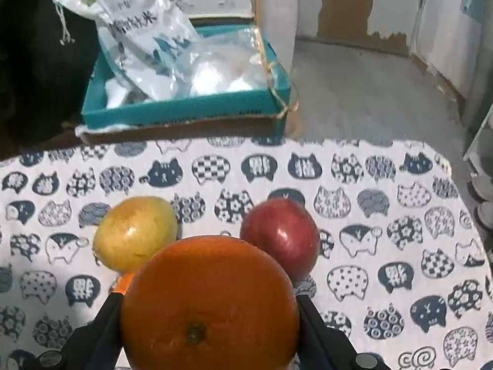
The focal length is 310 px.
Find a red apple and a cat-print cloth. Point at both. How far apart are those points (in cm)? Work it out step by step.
Red apple: at (280, 227), depth ≈ 23.4 cm
Cat-print cloth: at (401, 274), depth ≈ 25.7 cm
Difference in the image plane ≈ 14.4 cm
Depth difference = 25.7 - 23.4 = 2.3 cm
Total distance = √(difference in the image plane² + depth difference²) = √(14.4² + 2.3²) = 14.6 cm
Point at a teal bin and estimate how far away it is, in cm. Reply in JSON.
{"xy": [247, 102], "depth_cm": 46.5}
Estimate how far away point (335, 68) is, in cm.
118.7
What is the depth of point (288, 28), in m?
0.910
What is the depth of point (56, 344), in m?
0.244
